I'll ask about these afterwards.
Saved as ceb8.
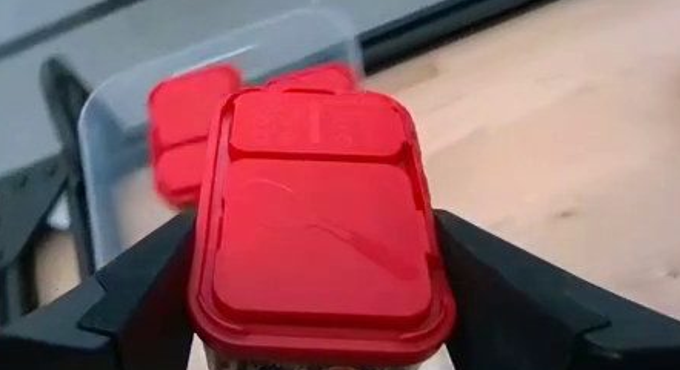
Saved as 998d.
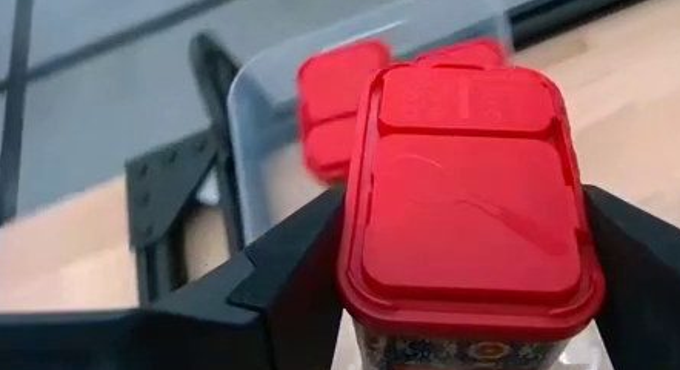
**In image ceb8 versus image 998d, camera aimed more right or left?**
Right

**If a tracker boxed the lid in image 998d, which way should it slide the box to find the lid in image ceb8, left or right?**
Left

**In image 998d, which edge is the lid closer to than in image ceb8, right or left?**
Right

